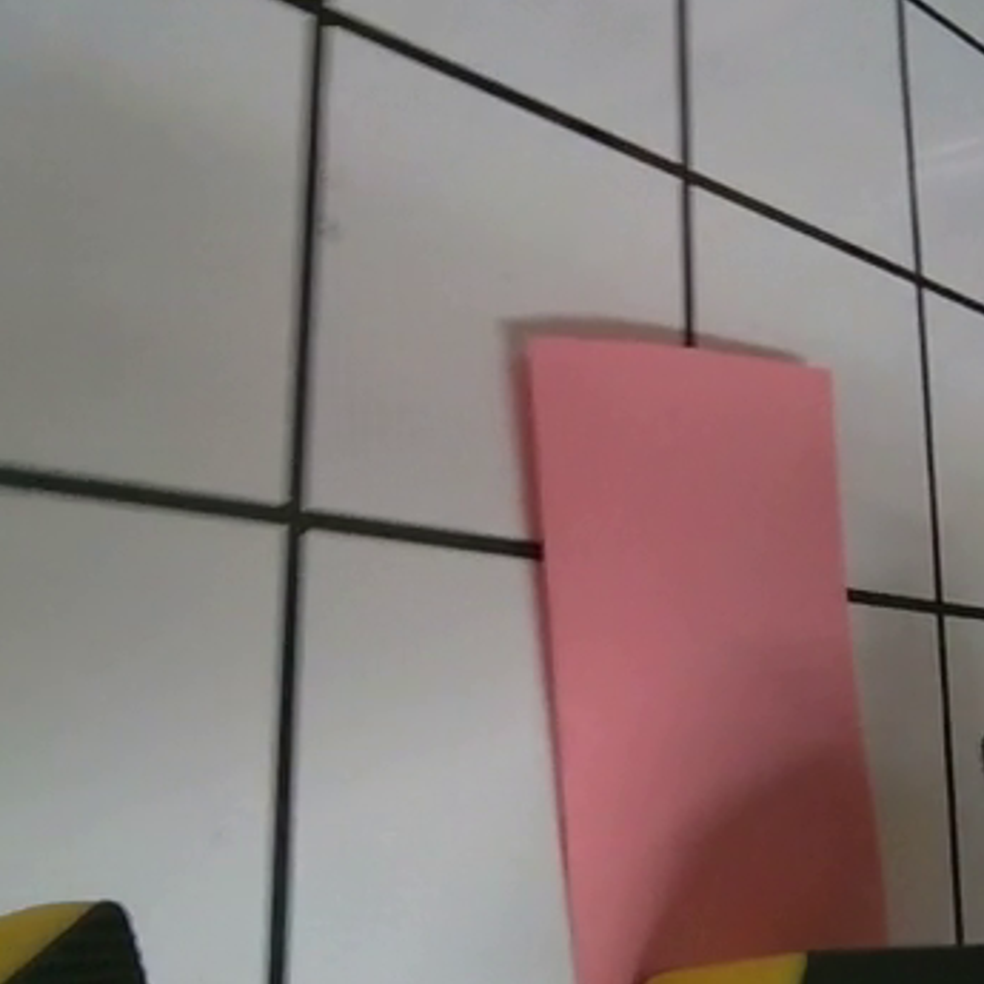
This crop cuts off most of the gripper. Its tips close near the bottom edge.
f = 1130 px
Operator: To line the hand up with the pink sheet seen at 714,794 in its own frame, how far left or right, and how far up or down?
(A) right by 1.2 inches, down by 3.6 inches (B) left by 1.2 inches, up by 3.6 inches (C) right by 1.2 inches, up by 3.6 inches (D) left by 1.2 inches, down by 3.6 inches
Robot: (A)
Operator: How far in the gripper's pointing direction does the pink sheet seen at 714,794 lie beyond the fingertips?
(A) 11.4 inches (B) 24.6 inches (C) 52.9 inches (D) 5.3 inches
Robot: (D)
